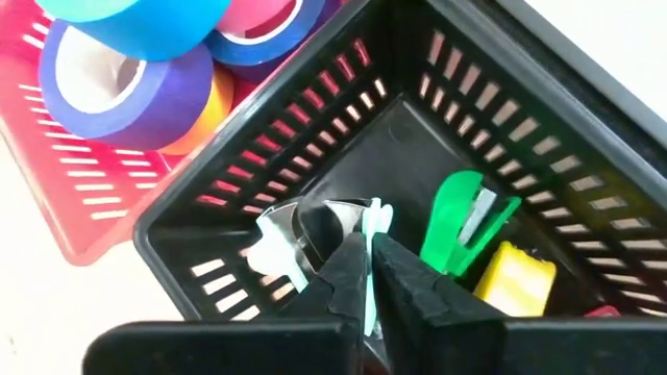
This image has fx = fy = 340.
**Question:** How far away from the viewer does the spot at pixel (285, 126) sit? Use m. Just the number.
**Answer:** 0.110

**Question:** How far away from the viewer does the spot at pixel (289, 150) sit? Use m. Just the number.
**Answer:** 0.122

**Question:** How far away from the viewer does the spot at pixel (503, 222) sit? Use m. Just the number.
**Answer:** 0.122

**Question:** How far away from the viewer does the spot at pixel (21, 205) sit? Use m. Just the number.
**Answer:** 0.198

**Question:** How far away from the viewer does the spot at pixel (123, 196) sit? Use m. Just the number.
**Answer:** 0.140

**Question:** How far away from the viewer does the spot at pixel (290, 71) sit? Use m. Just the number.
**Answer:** 0.095

